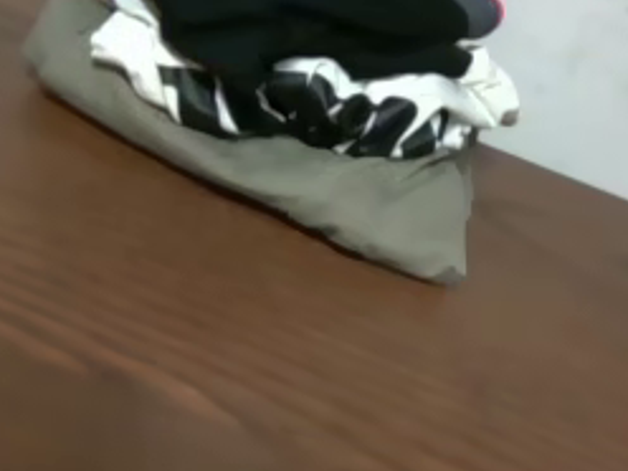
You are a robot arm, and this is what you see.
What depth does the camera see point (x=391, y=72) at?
44.3 centimeters.
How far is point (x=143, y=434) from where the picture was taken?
30.8 centimeters.
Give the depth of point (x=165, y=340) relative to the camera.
35.1 centimeters.
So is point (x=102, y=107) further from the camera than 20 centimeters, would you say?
Yes.
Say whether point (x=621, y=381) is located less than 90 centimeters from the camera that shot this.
Yes.
